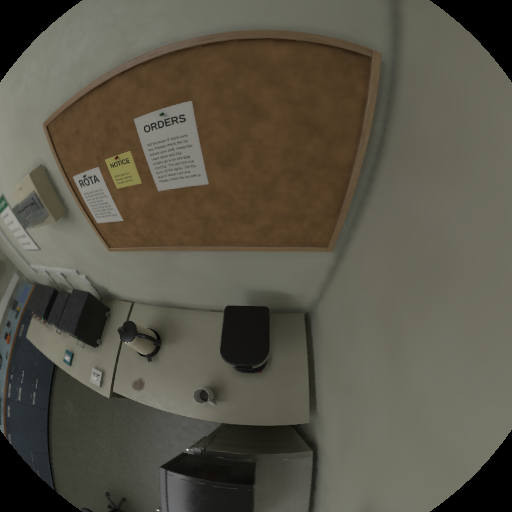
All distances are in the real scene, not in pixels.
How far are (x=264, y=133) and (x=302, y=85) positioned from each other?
0.133 metres

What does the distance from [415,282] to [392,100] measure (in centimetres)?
39.2

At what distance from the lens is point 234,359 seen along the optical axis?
57.8 centimetres

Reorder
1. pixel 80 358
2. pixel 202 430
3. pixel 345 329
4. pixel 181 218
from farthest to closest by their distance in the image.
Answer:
1. pixel 202 430
2. pixel 80 358
3. pixel 345 329
4. pixel 181 218

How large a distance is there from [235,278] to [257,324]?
0.219 m

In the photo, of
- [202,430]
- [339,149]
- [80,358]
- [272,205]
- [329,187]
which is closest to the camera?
[339,149]

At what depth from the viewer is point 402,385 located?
22.7 cm

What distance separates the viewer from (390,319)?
0.324m

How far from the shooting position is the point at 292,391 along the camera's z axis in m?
0.731

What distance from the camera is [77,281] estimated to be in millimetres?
962

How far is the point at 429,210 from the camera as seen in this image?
21.4 centimetres

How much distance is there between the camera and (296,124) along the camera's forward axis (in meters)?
0.310

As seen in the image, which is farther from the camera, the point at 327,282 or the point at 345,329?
the point at 327,282

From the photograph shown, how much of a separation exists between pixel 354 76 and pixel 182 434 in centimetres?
233.1

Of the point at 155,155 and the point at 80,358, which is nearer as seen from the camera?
the point at 155,155

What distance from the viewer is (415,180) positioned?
9.37 inches

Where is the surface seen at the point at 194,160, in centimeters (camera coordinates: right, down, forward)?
(-14.2, -22.1, 37.7)

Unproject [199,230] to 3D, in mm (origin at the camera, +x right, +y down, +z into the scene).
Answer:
(-174, -78, 552)

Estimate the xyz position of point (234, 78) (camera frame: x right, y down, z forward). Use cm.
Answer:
(-4.1, -33.5, 23.7)

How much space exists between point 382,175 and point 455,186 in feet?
0.719

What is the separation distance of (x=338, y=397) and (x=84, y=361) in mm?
1497

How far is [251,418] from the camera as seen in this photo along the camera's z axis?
0.647 meters

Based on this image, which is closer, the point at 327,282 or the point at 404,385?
the point at 404,385
